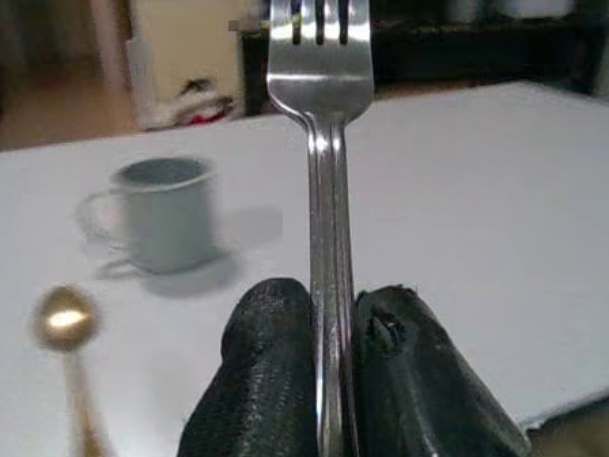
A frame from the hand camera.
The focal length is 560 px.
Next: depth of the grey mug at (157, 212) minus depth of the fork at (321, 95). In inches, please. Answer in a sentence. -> From the viewpoint, the grey mug at (157, 212) is farther than the fork at (321, 95) by approximately 10.4 in.
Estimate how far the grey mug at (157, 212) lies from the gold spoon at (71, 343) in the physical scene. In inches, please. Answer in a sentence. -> The actual distance between the gold spoon at (71, 343) and the grey mug at (157, 212) is close to 4.2 in.
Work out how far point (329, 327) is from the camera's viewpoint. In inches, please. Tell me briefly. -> Looking through the camera, point (329, 327) is about 3.4 in away.
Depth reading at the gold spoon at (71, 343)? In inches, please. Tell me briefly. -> The depth of the gold spoon at (71, 343) is 13.3 in.
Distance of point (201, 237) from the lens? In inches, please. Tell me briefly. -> Point (201, 237) appears at a camera distance of 16.5 in.
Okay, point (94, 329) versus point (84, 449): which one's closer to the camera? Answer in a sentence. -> For point (94, 329) versus point (84, 449), closer to the camera is point (84, 449).
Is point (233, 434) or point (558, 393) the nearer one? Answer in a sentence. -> Between point (233, 434) and point (558, 393), the one closer to the camera is point (233, 434).
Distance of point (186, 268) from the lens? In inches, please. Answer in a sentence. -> From where the picture was taken, point (186, 268) is about 16.7 in away.
